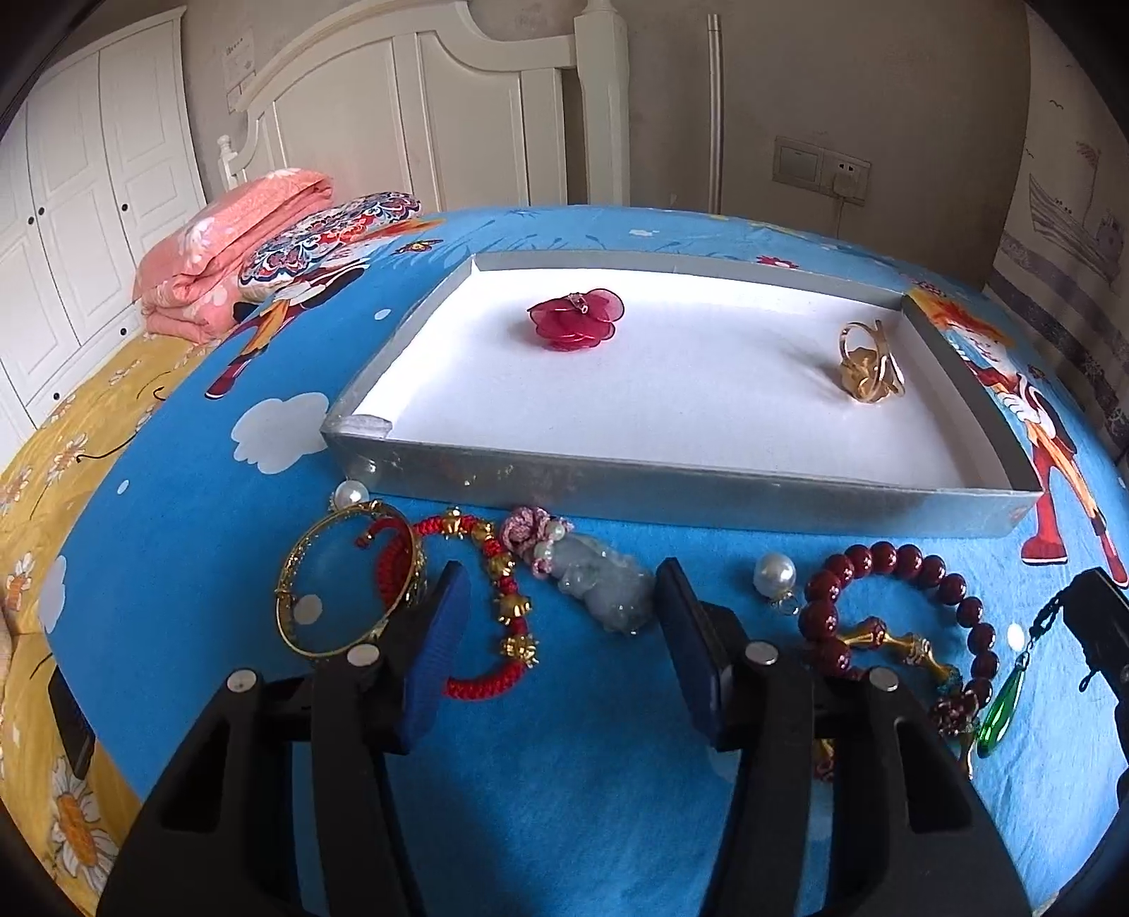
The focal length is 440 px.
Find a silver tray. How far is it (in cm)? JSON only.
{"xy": [634, 487], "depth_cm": 13.2}
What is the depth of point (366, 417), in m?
0.14
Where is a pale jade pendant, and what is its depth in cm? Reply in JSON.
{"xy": [607, 590], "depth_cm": 11.9}
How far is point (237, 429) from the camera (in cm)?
20.3
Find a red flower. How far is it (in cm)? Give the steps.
Position in the image: (575, 317)
Opposite edges: (534, 330), (624, 311)
Apparent size = sqrt((624 - 534)^2 + (330 - 311)^2) = 92 px
Physical size ≈ 4.6 cm
Depth = focal length * physical size / apparent size = 440 * 4.6 / 92 = 22.0 cm
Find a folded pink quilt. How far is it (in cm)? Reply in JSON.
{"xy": [233, 246], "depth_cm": 71.2}
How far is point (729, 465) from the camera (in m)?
0.16
